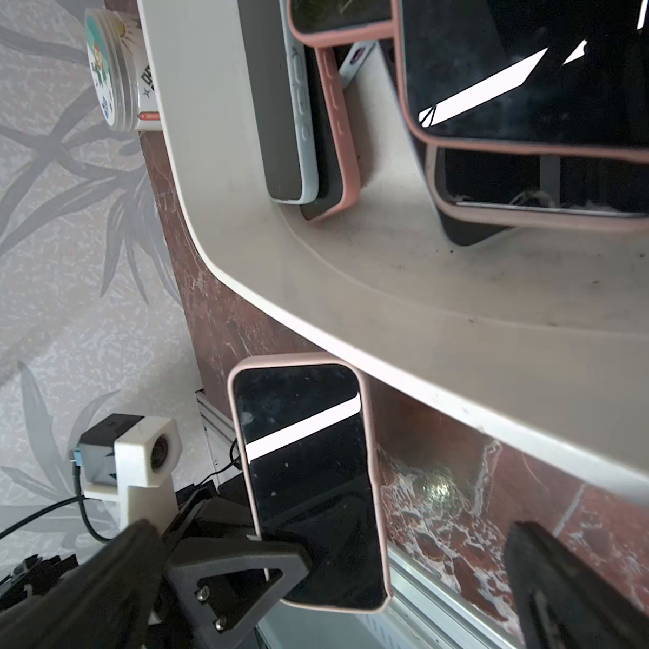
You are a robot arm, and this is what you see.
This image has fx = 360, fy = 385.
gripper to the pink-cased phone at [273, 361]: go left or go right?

left

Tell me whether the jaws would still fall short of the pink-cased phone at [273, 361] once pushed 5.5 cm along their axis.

Yes

